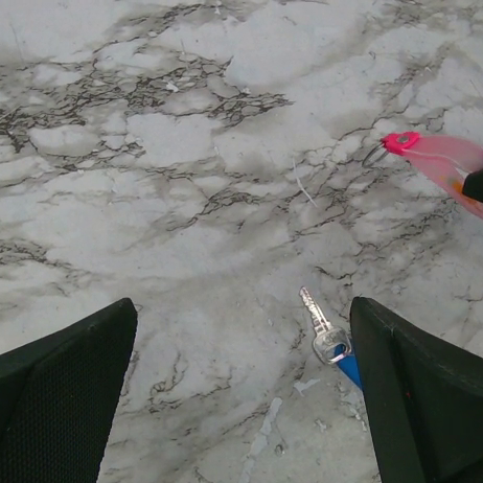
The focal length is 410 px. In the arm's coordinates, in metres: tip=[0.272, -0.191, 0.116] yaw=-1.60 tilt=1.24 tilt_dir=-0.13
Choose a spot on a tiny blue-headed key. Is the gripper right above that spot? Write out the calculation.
Tiny blue-headed key: pixel (332, 344)
Where the gripper would land: (200, 346)
Error right in the image ~ 0.085 m
Error up in the image ~ 0.002 m
Image right, in the arm's axes = (cos(yaw), sin(yaw)) = (cos(-1.60), sin(-1.60)) = (-0.029, -1.000)
Image up, in the arm's axes = (-sin(yaw), cos(yaw)) = (1.000, -0.029)
Move = error right * image right + error up * image up = 0.085 * (-0.029, -1.000) + 0.002 * (1.000, -0.029) = (0.000, -0.085) m
Target = tip + move = (0.272, -0.191) + (0.000, -0.085) = (0.272, -0.276) m
Length of the move = sqrt(0.000**2 + (-0.085)**2) = 0.085 m
Lined up (within 0.02 m)? 0.085 >= 0.02, so no
